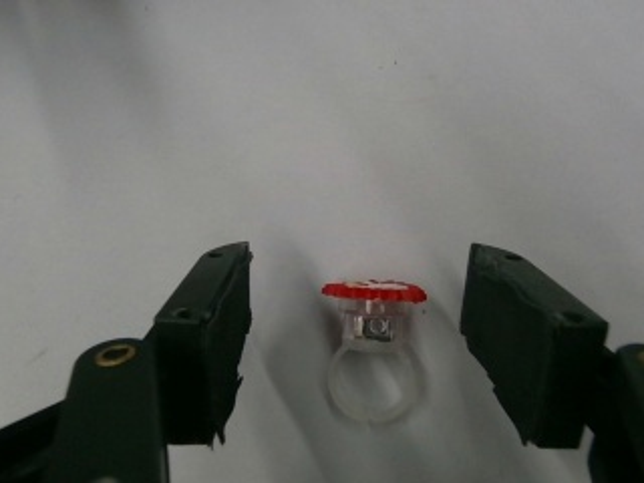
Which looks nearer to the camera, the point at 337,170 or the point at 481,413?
the point at 481,413

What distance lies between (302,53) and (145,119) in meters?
0.059

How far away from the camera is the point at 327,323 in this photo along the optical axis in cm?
11.6

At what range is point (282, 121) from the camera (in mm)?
141

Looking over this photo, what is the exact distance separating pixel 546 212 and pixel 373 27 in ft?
0.276

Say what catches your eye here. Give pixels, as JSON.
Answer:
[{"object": "red-topped ring", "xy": [375, 343]}]

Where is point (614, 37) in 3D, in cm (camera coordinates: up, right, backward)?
(6.1, 8.8, -13.2)

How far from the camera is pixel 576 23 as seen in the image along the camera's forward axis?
0.136 meters

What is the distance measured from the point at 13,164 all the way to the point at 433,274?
0.491 feet

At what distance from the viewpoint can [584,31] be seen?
13.4 cm

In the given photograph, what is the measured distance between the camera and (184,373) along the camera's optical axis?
6.6 cm

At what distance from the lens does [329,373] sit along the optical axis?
11.1 centimetres

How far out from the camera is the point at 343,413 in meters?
0.107

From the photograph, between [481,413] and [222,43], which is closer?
[481,413]

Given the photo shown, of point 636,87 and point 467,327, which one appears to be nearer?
point 467,327

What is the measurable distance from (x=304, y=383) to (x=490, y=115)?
0.093m

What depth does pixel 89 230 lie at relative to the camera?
0.138m

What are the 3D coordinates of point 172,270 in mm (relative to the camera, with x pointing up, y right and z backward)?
(-9, -44, -129)
